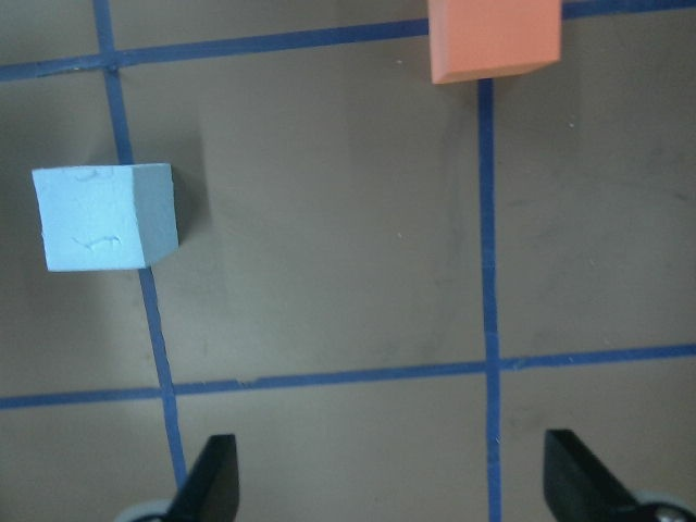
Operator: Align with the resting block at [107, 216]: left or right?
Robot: left
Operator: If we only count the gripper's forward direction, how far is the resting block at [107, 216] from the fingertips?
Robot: approximately 5.5 in
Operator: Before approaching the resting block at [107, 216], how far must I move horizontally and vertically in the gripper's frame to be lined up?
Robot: left by 6.0 in, up by 2.7 in
